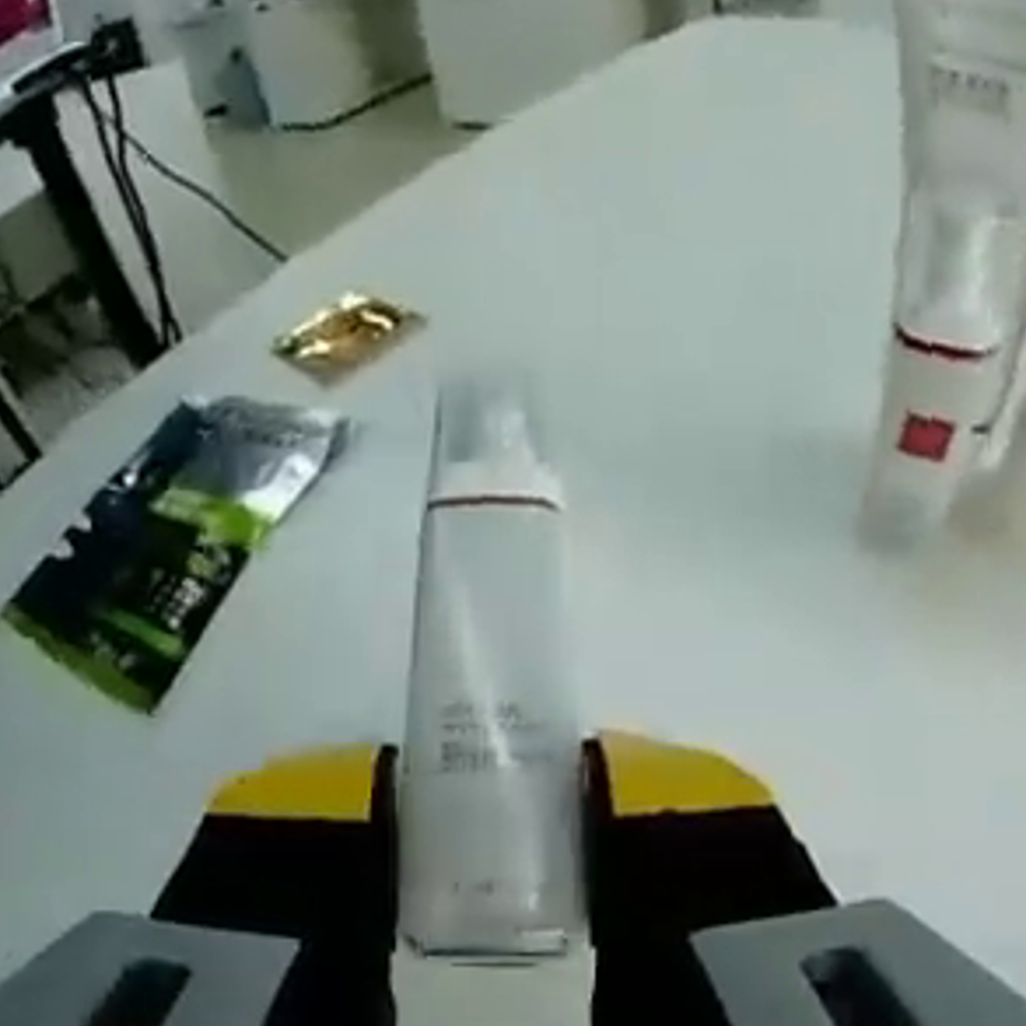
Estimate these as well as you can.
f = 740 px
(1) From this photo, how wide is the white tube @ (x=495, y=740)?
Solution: roughly 2.5 centimetres
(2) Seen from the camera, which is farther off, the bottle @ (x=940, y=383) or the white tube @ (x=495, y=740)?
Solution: the bottle
